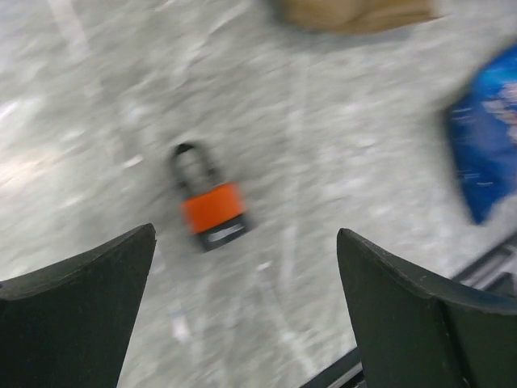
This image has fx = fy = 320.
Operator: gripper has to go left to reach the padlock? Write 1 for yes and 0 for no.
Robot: 1
